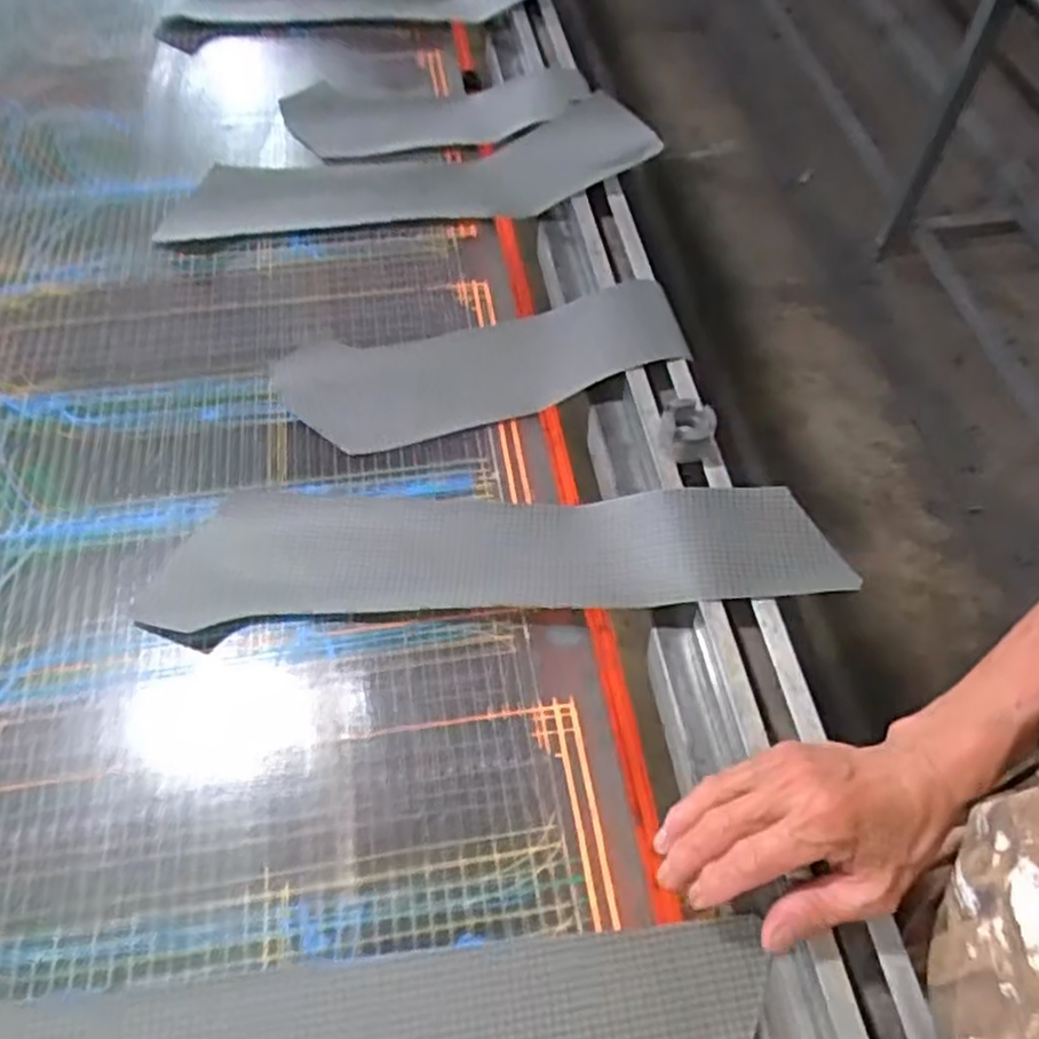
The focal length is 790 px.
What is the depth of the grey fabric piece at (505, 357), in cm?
64.3
